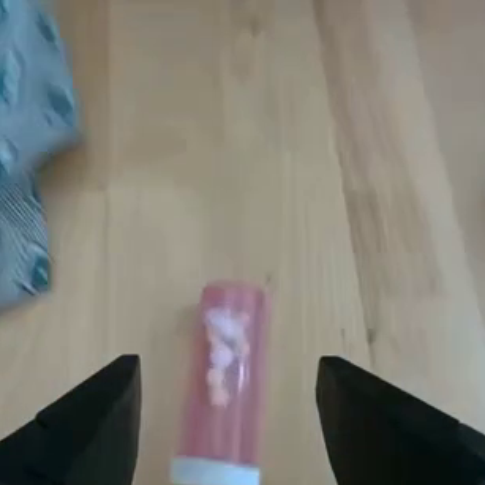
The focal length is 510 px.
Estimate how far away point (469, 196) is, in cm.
20.1
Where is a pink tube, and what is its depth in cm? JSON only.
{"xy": [214, 465], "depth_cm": 15.0}
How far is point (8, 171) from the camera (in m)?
0.151
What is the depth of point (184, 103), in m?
0.202
